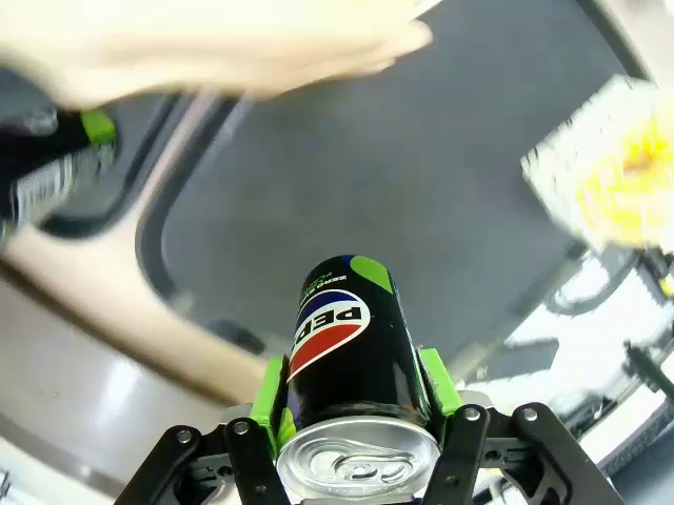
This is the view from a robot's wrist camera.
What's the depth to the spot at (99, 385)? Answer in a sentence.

The camera's distance to the spot at (99, 385) comes out to 27.6 cm.

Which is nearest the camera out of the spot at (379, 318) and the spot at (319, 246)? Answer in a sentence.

Measured from the camera, the closer of the spot at (379, 318) and the spot at (319, 246) is the spot at (379, 318).

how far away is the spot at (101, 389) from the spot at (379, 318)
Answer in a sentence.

A straight line from the spot at (379, 318) to the spot at (101, 389) would be 28.2 cm long.

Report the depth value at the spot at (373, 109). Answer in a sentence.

As far as I can tell, the spot at (373, 109) is 19.9 cm from the camera.

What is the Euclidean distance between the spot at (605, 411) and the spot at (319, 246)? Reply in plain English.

Straight-line distance, the spot at (605, 411) to the spot at (319, 246): 73.9 cm.

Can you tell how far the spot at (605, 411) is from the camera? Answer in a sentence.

Relative to the camera, the spot at (605, 411) sits at a depth of 59.8 cm.

